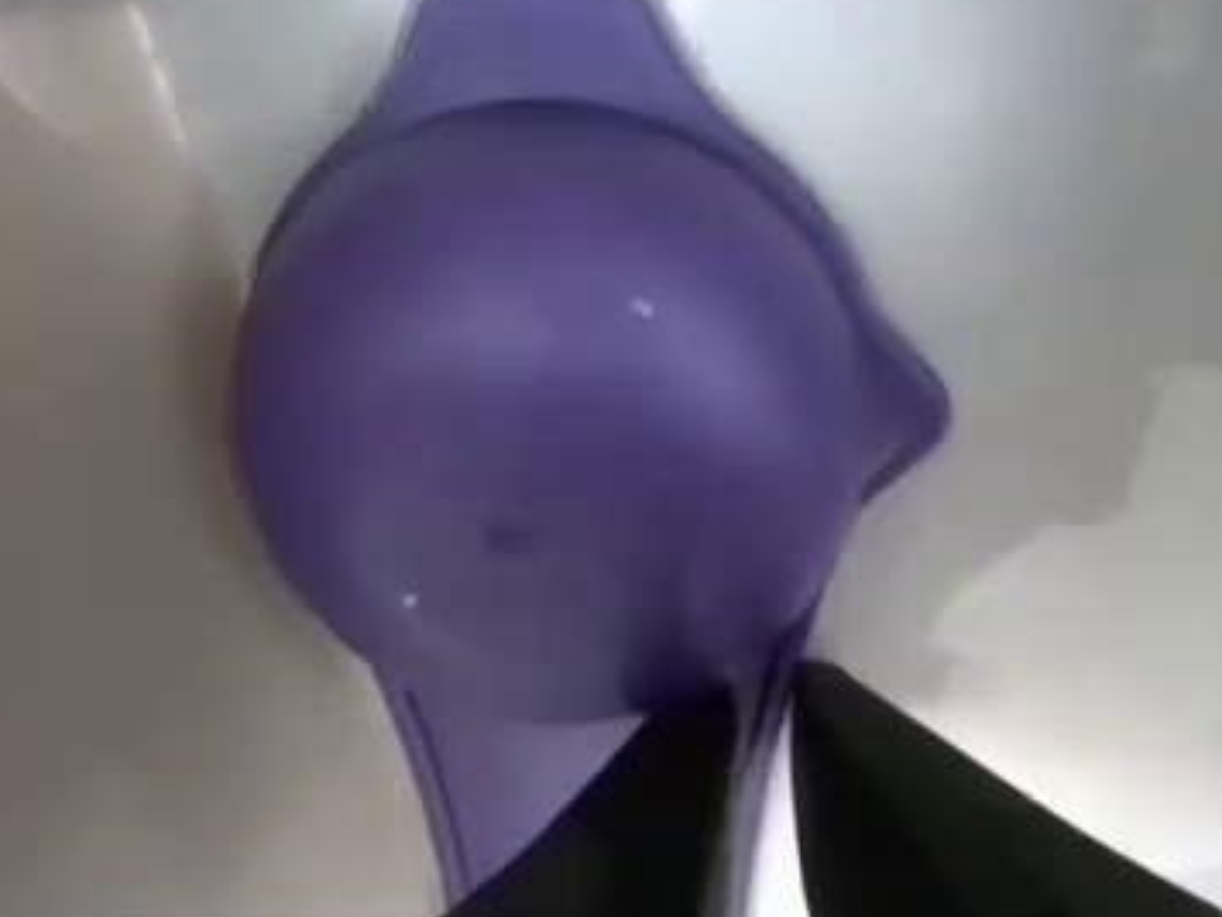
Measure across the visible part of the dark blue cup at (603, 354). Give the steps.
True size ~ 5.3 cm
Endpoints: (265, 536), (837, 229)
Apparent size = sqrt((837 - 265)**2 + (536 - 229)**2) = 649 px
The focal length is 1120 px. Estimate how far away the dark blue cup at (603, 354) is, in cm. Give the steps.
Depth = focal length * true size / apparent size = 1120 * 5.3 / 649 = 9.1 cm
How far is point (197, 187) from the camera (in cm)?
9.2
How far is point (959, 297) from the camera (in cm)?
8.7
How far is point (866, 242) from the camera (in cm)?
8.5
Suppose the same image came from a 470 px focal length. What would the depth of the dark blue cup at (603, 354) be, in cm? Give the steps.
Depth = focal length * true size / apparent size = 470 * 5.3 / 649 = 3.8 cm
